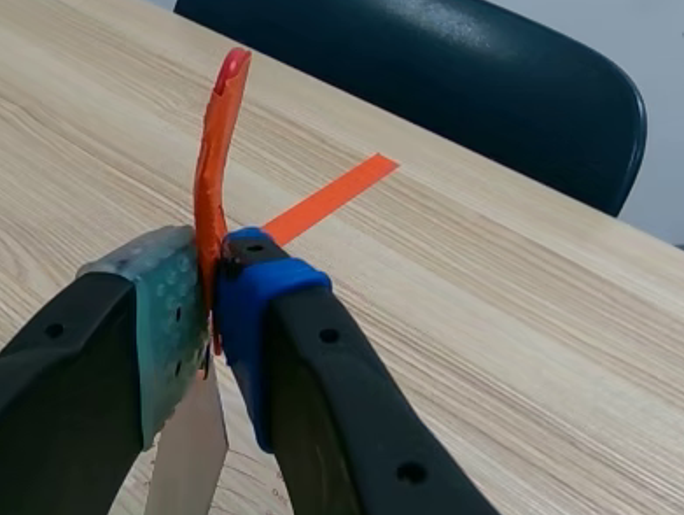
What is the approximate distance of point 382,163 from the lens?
0.485 m

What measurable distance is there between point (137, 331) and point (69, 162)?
356 millimetres

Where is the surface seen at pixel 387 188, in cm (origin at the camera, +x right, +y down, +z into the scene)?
(2.9, -4.6, 46.2)

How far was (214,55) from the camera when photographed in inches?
22.51

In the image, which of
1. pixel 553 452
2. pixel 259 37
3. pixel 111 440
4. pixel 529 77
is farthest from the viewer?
pixel 259 37

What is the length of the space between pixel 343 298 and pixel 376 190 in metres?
0.113

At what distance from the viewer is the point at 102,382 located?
8.9cm

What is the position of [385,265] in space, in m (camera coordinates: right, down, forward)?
(0.024, 0.004, 0.399)

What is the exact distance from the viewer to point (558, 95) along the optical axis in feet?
1.726

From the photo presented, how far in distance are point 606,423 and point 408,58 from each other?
1.143 ft

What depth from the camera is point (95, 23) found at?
0.579m

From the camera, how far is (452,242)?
429 mm

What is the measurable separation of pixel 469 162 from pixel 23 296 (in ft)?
1.062

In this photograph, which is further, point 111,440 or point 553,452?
point 553,452

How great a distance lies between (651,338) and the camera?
39.5 centimetres

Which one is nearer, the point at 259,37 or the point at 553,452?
the point at 553,452

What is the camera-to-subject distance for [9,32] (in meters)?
0.538

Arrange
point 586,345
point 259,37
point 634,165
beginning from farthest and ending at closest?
point 259,37 → point 634,165 → point 586,345

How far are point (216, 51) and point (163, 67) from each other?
5.6 centimetres

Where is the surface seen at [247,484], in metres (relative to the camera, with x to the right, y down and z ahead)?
(-0.038, 0.091, 0.274)

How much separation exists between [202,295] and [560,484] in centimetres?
23.8

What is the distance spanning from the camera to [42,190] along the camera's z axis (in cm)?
39.2

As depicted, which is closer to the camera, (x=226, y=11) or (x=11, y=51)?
(x=11, y=51)
